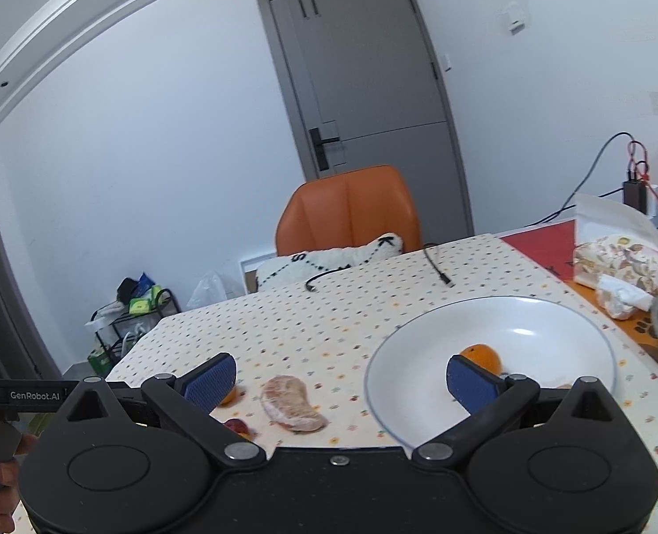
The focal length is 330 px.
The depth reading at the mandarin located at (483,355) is 23.6 centimetres.
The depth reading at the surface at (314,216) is 107.8 centimetres.
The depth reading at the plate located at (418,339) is 31.0 centimetres.
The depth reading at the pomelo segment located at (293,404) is 28.7 centimetres.
